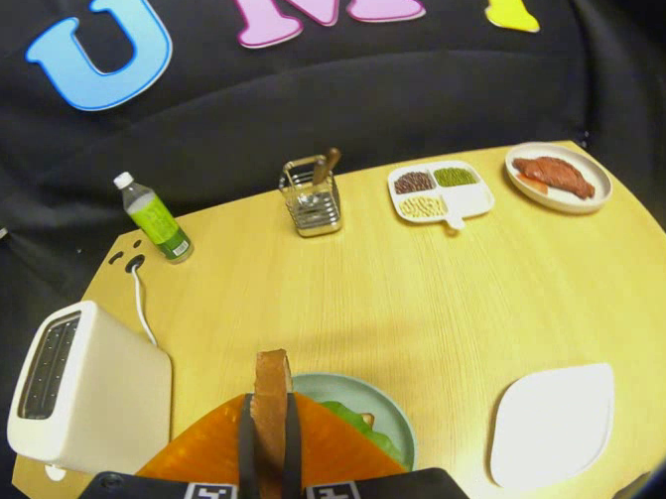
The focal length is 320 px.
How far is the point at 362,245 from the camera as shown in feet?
1.557

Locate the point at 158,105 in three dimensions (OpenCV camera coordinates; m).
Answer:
(-0.330, -0.341, 0.523)

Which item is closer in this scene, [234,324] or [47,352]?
[47,352]

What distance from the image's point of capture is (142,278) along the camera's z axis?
56.1 cm

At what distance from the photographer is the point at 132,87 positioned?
480 millimetres

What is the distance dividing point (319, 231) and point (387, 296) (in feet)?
0.565

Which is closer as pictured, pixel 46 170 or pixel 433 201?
pixel 433 201

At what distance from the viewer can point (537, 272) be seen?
0.350m

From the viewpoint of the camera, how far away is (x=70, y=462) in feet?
0.461

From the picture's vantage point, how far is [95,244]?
78.9cm

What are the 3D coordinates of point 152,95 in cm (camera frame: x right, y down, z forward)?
(-33.6, -36.1, 50.3)

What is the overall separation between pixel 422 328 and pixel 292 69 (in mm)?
525

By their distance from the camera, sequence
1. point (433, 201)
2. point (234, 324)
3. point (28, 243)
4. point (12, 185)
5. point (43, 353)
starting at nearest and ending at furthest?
1. point (43, 353)
2. point (234, 324)
3. point (433, 201)
4. point (12, 185)
5. point (28, 243)

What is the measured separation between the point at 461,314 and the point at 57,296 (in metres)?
1.119

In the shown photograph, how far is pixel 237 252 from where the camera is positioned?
1.773 ft

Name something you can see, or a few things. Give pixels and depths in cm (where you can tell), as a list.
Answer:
- white toaster [92, 390]: 20.7 cm
- white tray [552, 426]
- divided dish [439, 192]: 47.9 cm
- wire holder [311, 194]
- pale green plate [370, 394]: 28.4 cm
- desk [425, 297]: 37.8 cm

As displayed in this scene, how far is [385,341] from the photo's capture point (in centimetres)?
34.8

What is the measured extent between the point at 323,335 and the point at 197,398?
18.2 cm
